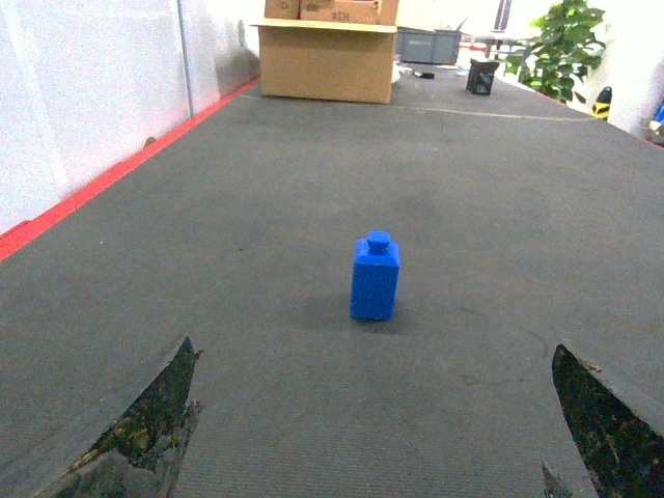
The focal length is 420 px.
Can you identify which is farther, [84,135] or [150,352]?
[84,135]

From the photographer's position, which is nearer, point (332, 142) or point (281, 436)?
point (281, 436)

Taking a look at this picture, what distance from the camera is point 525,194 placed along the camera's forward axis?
0.80 metres

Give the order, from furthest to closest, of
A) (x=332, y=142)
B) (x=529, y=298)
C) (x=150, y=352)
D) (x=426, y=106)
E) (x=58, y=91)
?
(x=426, y=106) > (x=332, y=142) > (x=58, y=91) > (x=529, y=298) > (x=150, y=352)

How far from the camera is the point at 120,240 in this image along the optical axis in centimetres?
57.4

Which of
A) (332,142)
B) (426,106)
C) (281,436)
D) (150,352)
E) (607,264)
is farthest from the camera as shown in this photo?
(426,106)

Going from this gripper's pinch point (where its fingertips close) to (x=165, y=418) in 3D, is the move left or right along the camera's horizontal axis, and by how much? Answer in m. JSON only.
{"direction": "left", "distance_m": 0.042}

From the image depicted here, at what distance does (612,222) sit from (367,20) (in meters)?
1.06

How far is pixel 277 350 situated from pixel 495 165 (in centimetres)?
74.7

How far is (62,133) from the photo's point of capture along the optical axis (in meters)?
0.69

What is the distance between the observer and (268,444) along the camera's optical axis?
1.057ft

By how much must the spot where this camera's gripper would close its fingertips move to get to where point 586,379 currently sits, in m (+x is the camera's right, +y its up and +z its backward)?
(0.045, -0.003, 0.012)

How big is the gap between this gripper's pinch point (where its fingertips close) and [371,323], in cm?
35.0

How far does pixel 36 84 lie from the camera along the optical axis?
0.63 meters

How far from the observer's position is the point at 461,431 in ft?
1.11

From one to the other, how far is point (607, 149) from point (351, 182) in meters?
0.79

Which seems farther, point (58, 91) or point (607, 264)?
point (58, 91)

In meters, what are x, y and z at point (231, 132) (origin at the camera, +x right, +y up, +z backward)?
(-0.266, 0.327, -1.074)

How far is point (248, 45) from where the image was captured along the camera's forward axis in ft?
5.64

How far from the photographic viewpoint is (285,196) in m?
0.73

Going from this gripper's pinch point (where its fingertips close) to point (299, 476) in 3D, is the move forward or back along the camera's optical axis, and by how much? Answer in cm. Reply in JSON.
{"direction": "forward", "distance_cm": 20.2}

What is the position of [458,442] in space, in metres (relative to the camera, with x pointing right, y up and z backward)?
(0.097, -0.146, -0.330)

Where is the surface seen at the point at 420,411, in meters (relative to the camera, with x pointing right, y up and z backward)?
(0.072, -0.129, -0.353)

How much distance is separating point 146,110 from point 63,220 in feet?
1.45

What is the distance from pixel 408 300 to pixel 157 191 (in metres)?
0.49

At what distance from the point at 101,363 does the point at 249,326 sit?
0.452ft

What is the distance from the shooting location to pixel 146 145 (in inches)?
37.92
